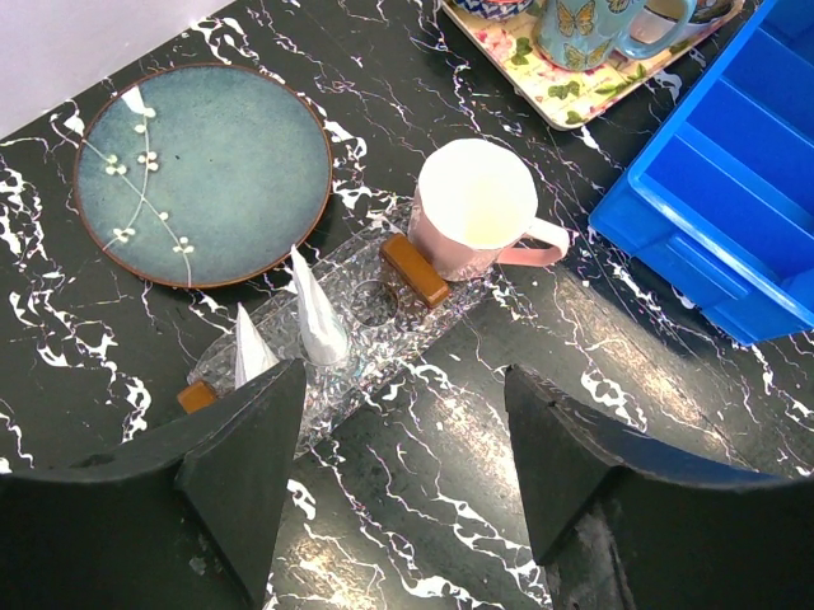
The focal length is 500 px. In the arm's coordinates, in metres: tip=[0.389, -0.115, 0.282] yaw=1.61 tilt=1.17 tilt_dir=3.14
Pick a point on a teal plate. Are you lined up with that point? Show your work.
Teal plate: pixel (201, 181)
Going straight down, the gripper lands at: (374, 430)
Error right in the image ~ -0.159 m
Error up in the image ~ 0.209 m
Image right, in the arm's axes = (cos(yaw), sin(yaw)) = (cos(1.61), sin(1.61)) = (-0.039, 0.999)
Image up, in the arm's axes = (-sin(yaw), cos(yaw)) = (-0.999, -0.039)
Move = error right * image right + error up * image up = -0.159 * (-0.039, 0.999) + 0.209 * (-0.999, -0.039) = (-0.203, -0.167) m
Target = tip + move = (0.389, -0.115) + (-0.203, -0.167) = (0.186, -0.282) m
Length of the move = sqrt((-0.203)**2 + (-0.167)**2) = 0.263 m
Lined up (within 0.02 m)? 0.263 >= 0.02, so no
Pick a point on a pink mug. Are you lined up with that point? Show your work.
Pink mug: pixel (476, 193)
Going straight down, the gripper lands at: (374, 430)
Error right in the image ~ 0.061 m
Error up in the image ~ 0.151 m
Image right, in the arm's axes = (cos(yaw), sin(yaw)) = (cos(1.61), sin(1.61)) = (-0.039, 0.999)
Image up, in the arm's axes = (-sin(yaw), cos(yaw)) = (-0.999, -0.039)
Move = error right * image right + error up * image up = 0.061 * (-0.039, 0.999) + 0.151 * (-0.999, -0.039) = (-0.153, 0.055) m
Target = tip + move = (0.389, -0.115) + (-0.153, 0.055) = (0.236, -0.060) m
Length of the move = sqrt((-0.153)**2 + 0.055**2) = 0.163 m
Lined up (within 0.02 m)? 0.163 >= 0.02, so no
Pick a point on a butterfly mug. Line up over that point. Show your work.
Butterfly mug: pixel (578, 31)
Going straight down, the gripper lands at: (374, 430)
Error right in the image ~ 0.177 m
Error up in the image ~ 0.361 m
Image right, in the arm's axes = (cos(yaw), sin(yaw)) = (cos(1.61), sin(1.61)) = (-0.039, 0.999)
Image up, in the arm's axes = (-sin(yaw), cos(yaw)) = (-0.999, -0.039)
Move = error right * image right + error up * image up = 0.177 * (-0.039, 0.999) + 0.361 * (-0.999, -0.039) = (-0.368, 0.163) m
Target = tip + move = (0.389, -0.115) + (-0.368, 0.163) = (0.021, 0.048) m
Length of the move = sqrt((-0.368)**2 + 0.163**2) = 0.402 m
Already lined up (within 0.02 m)? 0.402 >= 0.02, so no
